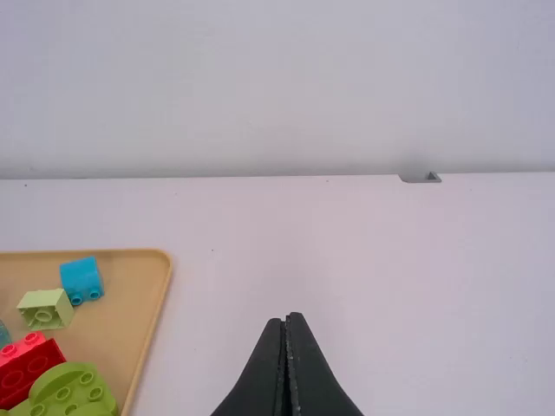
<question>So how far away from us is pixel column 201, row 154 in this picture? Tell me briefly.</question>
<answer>Relative to the camera, pixel column 201, row 154 sits at a depth of 567 millimetres.</answer>
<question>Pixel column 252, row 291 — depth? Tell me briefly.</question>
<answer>The distance between the lens and pixel column 252, row 291 is 351 millimetres.</answer>
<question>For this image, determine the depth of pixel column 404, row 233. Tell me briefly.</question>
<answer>From the lens, pixel column 404, row 233 is about 437 millimetres away.</answer>
